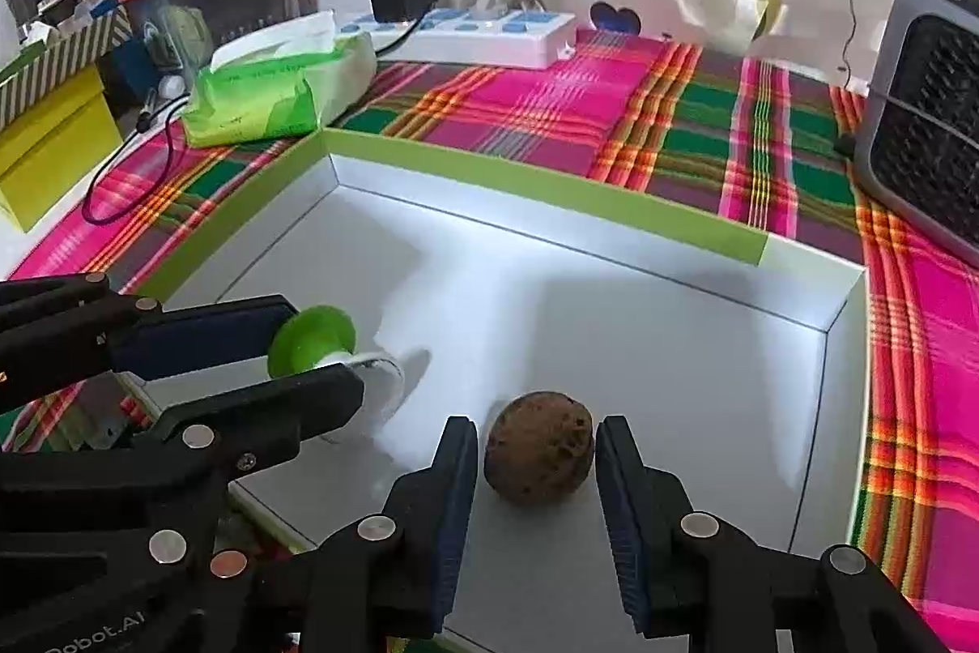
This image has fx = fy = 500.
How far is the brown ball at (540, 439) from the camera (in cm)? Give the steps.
True span ≈ 3.0 cm
Opposite edges: (531, 507), (548, 391)
Span in the image = sqrt((548 - 531)^2 + (507 - 391)^2) = 117 px
Distance = focal length * true span / span in the image = 500 * 3.0 / 117 = 12.8 cm
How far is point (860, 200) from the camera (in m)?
0.223
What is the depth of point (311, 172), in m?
0.218
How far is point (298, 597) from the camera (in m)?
0.064
